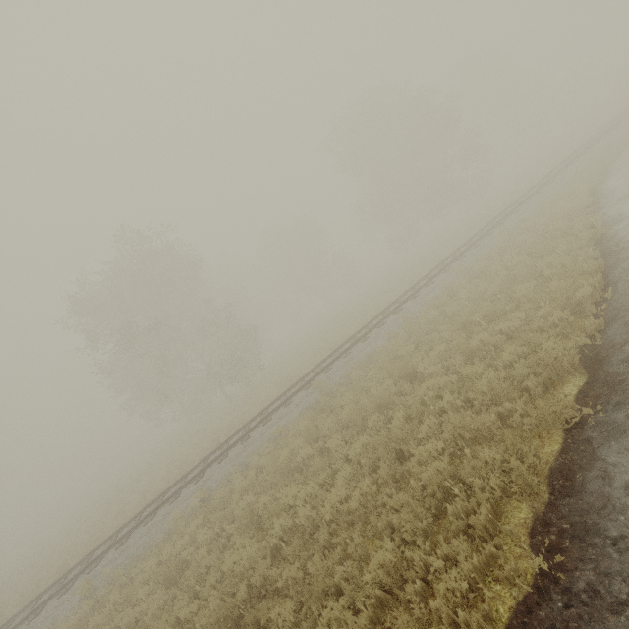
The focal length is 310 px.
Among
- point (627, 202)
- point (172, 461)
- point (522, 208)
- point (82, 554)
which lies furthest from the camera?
point (172, 461)

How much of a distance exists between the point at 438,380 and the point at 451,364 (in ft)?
4.64

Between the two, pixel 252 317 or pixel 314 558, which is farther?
pixel 252 317

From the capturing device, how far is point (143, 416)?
32.6 metres

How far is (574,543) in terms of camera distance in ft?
12.5

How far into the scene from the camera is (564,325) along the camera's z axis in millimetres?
7137

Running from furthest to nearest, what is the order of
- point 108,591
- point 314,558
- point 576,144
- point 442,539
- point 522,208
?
point 576,144
point 522,208
point 108,591
point 314,558
point 442,539

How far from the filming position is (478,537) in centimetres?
445

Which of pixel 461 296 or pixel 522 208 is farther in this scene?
pixel 522 208

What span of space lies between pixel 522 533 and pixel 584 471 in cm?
127

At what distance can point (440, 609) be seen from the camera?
12.4 ft

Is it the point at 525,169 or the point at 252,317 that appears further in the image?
the point at 252,317

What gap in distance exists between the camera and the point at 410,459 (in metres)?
6.38

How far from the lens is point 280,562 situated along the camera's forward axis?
656 cm

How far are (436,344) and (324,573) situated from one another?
711cm

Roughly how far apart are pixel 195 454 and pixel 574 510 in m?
20.0

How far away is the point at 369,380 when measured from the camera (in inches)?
457

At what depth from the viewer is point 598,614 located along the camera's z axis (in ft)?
10.5
